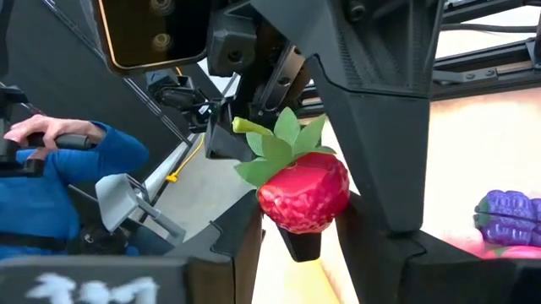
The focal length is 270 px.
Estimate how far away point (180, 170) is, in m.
2.142
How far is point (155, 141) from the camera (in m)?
2.226
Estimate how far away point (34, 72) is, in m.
1.639
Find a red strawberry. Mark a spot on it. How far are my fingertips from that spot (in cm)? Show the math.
Where the fingertips would meet: pixel (297, 200), depth: about 10.9 cm
Red strawberry: pixel (303, 195), depth: about 8.6 cm
Forward = object depth - fingertip depth = 8.6 - 10.9 = -2.3 cm
Right of the fingertips: about -0.1 cm
Down from the fingertips: about -0.5 cm
Total distance = sqrt(forward^2 + right^2 + down^2) = sqrt((-2.3)^2 + (-0.1)^2 + (-0.5)^2) = 2.4 cm
